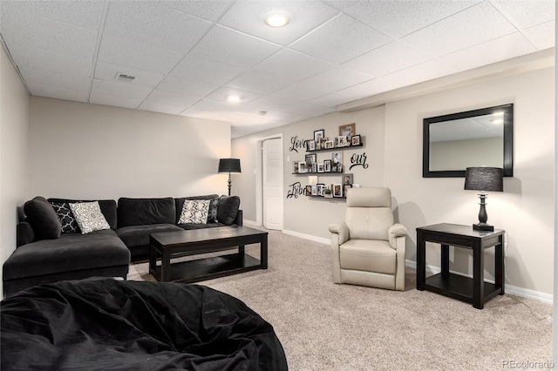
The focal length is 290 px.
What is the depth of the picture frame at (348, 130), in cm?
475.4
